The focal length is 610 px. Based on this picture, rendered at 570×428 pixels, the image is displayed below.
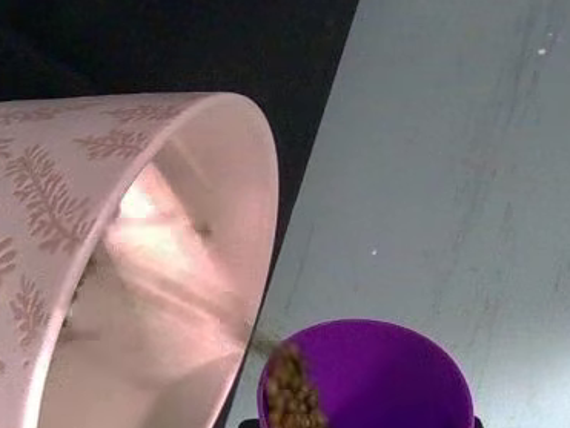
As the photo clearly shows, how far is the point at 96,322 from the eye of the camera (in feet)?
0.755

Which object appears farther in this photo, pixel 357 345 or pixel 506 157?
pixel 506 157

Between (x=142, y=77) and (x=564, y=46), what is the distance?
0.693m

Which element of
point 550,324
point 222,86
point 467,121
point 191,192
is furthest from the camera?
point 467,121

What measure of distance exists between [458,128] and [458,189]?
83 millimetres

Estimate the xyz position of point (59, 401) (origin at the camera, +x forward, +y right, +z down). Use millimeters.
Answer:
(203, -75, 62)

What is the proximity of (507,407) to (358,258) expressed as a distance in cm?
26.2

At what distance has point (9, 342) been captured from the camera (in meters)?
0.117

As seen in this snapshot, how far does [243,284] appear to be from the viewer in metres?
0.236

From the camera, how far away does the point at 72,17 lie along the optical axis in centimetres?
20.7

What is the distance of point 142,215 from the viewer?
0.233 meters

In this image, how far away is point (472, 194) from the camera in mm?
777

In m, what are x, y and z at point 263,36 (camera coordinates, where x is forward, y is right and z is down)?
(0.372, -0.013, -0.109)

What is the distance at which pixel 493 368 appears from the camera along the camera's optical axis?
0.739 meters

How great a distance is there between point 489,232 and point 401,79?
0.788 feet

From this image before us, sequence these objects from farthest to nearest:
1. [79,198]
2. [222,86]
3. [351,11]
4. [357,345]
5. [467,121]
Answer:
[467,121]
[351,11]
[222,86]
[357,345]
[79,198]

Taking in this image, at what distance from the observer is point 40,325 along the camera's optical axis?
0.374 ft

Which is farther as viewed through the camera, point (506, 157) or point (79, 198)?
point (506, 157)

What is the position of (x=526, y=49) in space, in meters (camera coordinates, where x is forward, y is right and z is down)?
(0.788, 0.321, -0.219)

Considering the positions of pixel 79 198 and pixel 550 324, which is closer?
pixel 79 198

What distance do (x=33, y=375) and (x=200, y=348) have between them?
0.396 ft

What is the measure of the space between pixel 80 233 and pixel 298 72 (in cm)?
35.0

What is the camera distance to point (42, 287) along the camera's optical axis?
0.381ft
